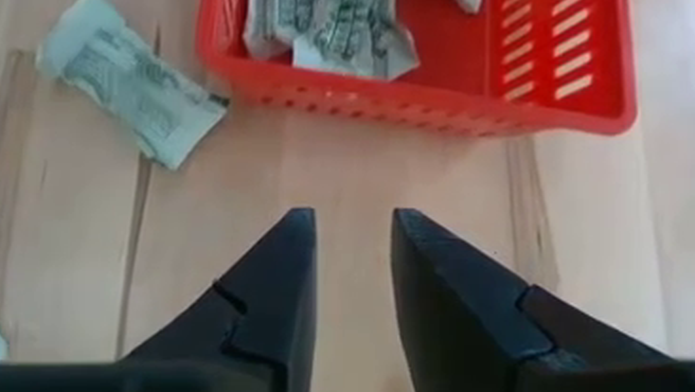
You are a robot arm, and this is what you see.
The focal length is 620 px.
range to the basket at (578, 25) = 0.18 m
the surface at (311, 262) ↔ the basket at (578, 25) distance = 0.13 m
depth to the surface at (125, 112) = 0.18 m
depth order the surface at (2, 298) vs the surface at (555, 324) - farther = the surface at (2, 298)
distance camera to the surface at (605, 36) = 0.17 m
